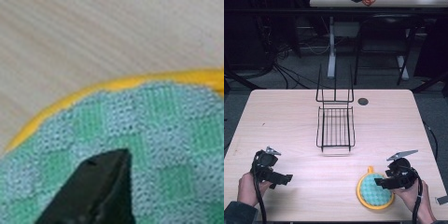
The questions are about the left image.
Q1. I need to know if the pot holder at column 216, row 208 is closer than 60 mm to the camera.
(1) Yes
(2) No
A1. (2)

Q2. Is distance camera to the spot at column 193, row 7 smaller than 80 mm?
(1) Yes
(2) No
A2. (2)

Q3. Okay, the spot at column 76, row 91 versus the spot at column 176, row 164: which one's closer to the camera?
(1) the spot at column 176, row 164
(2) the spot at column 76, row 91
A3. (1)

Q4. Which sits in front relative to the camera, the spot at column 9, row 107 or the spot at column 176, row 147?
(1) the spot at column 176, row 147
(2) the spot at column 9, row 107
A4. (1)

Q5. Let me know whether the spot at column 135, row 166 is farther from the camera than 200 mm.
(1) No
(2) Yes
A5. (1)

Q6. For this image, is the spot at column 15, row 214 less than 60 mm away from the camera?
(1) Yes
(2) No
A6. (2)

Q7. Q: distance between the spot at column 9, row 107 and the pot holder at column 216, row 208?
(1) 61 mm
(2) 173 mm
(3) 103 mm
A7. (3)

